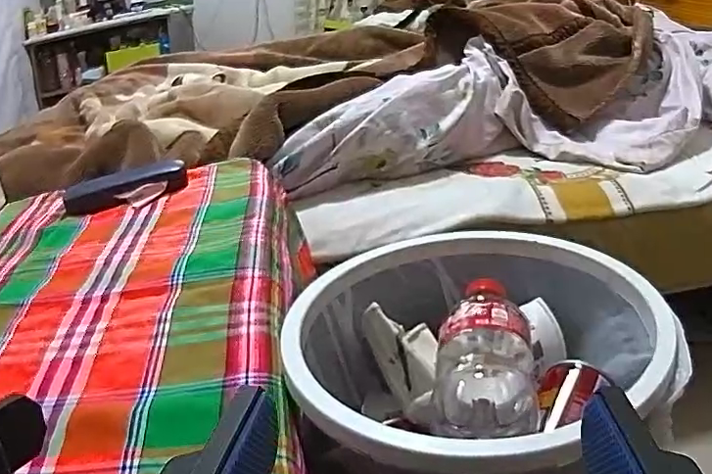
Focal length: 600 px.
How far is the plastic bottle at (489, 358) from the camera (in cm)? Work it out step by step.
Actual size: about 5.8 cm
Endpoints: (437, 358), (534, 358)
Apparent size = 534 - 437 = 97 px
Distance from the camera = focal length * actual size / apparent size = 600 * 5.8 / 97 = 35.9 cm
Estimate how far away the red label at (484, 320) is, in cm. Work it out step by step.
Actual size: about 5.0 cm
Endpoints: (444, 321), (526, 320)
Apparent size = sqrt((526 - 444)^2 + (321 - 320)^2) = 82 px
Distance from the camera = focal length * actual size / apparent size = 600 * 5.0 / 82 = 36.6 cm
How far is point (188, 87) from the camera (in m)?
1.115
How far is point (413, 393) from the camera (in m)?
0.390
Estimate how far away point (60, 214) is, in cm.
59.3
